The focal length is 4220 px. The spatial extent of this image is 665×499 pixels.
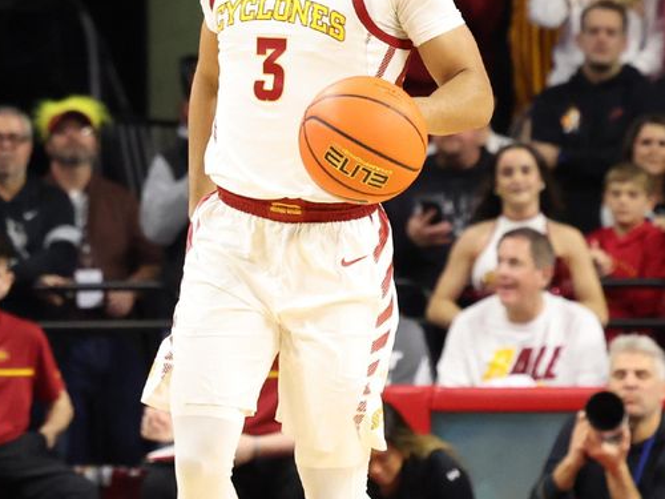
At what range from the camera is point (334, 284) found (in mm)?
11183

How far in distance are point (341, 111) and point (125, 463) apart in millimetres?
8846

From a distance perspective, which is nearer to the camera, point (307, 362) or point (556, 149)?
point (307, 362)

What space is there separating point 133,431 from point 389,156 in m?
8.92

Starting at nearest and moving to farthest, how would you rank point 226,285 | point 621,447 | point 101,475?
point 226,285
point 621,447
point 101,475

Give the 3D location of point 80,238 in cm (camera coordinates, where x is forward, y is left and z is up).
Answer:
(2082, 124, 5)

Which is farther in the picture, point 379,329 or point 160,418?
point 160,418

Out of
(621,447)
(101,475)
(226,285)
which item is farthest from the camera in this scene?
(101,475)

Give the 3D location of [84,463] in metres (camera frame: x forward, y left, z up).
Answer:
(18.97, 1.11, -0.96)

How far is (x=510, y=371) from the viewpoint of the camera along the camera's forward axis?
17729 millimetres

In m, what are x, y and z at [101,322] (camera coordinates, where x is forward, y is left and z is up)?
(18.54, 1.01, -0.32)

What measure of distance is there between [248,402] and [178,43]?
15.8m

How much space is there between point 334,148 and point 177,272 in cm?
932

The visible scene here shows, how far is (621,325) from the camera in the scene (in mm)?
18607

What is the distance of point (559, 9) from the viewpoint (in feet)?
73.0

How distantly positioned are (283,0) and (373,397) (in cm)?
112

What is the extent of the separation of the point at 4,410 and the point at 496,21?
6.54 metres

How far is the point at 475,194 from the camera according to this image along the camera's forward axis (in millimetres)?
20289

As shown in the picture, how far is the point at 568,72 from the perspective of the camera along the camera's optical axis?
881 inches

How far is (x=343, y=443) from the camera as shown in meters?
11.3

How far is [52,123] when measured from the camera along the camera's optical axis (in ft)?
72.2

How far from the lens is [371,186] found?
10.4 m

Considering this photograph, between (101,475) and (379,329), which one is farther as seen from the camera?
(101,475)
